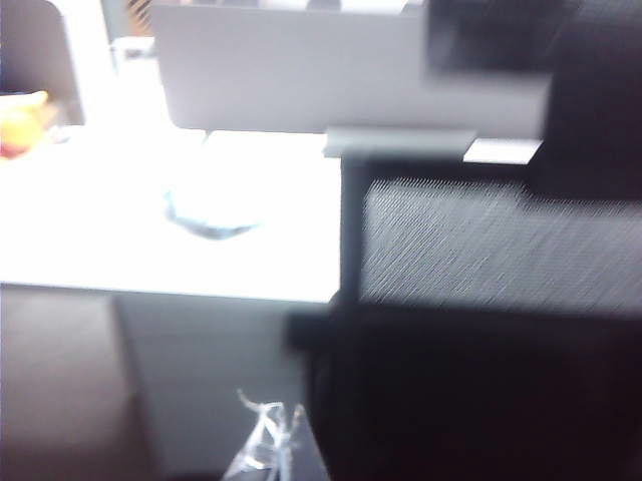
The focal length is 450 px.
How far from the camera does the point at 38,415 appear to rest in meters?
1.330

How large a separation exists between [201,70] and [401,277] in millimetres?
913

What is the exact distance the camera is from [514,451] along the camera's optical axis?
0.631m

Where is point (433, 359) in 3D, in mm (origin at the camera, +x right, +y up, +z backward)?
(128, -144, -558)

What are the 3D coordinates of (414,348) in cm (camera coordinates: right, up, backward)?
(10.3, -12.9, -55.0)

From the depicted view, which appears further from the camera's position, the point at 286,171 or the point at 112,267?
the point at 286,171

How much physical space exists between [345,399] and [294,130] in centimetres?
79.9

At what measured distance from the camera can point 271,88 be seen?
3.817 feet

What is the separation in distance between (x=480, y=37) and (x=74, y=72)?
3.755 ft

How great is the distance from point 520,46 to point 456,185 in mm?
126

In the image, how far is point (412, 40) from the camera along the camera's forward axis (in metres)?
1.070

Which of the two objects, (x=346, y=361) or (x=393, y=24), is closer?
(x=346, y=361)

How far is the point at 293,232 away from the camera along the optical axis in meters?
0.749

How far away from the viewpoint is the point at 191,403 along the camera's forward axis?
1031mm

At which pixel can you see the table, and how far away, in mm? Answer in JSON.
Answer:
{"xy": [150, 230], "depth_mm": 750}

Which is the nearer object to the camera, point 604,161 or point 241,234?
point 604,161

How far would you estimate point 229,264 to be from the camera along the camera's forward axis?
0.657 metres

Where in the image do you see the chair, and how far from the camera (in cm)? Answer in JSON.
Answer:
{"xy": [480, 252], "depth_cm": 46.6}

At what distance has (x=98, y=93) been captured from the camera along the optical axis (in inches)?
55.99
